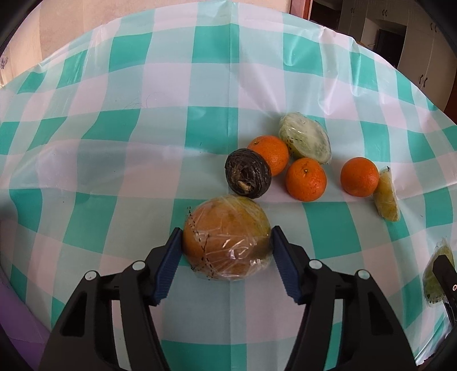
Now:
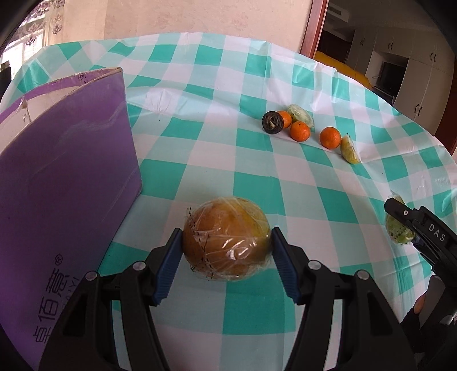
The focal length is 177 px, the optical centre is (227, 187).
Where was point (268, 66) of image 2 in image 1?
[234, 42]
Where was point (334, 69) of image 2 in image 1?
[351, 39]
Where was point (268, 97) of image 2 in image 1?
[242, 101]
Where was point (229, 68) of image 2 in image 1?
[163, 61]
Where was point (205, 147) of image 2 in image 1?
hidden
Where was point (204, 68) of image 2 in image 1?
[122, 74]
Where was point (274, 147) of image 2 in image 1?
hidden
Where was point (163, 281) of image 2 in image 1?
on the gripper
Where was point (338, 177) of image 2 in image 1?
hidden
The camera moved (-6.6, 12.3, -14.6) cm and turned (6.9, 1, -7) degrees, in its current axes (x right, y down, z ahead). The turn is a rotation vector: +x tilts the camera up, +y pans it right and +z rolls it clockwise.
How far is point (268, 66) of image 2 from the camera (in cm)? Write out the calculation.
In image 1: (234, 42)
Lens distortion: too large to triangulate
Estimated depth ~ 32.0 cm
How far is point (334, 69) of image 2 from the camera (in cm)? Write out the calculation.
In image 1: (351, 39)
Lens distortion: too large to triangulate
Estimated depth ~ 31.1 cm
